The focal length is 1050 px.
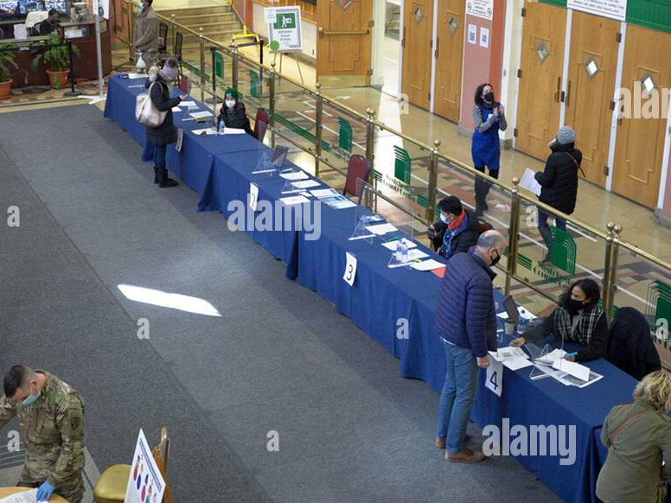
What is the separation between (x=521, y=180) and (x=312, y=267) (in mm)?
2221

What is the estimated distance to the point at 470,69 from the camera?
16.5 metres

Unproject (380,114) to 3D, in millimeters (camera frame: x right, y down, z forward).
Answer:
(766, -2327, 17919)

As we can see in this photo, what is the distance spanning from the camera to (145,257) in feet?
37.7

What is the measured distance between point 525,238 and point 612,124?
503 cm

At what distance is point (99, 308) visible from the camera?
10252 millimetres

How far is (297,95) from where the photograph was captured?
559 inches

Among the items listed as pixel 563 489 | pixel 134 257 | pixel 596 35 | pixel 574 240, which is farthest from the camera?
pixel 596 35

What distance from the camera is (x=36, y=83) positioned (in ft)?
63.1

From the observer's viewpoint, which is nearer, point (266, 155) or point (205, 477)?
point (205, 477)

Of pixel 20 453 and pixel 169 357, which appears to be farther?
pixel 169 357

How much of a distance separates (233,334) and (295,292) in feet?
3.64

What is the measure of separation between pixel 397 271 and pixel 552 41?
670 centimetres

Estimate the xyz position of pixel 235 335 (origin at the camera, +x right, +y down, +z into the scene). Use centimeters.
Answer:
(-93, 79, 975)

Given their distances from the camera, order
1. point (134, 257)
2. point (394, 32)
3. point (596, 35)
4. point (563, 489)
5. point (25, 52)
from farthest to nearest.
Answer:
point (394, 32) > point (25, 52) > point (596, 35) > point (134, 257) > point (563, 489)

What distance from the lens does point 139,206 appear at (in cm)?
1304

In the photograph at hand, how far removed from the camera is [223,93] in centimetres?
1608

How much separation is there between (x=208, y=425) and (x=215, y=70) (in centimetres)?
869

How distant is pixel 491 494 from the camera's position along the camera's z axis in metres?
7.50

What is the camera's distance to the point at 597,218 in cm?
1314

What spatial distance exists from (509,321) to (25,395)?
12.3 ft

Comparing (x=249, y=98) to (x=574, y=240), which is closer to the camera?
(x=574, y=240)

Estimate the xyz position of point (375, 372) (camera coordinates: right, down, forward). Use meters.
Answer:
(0.35, 1.05, 9.15)
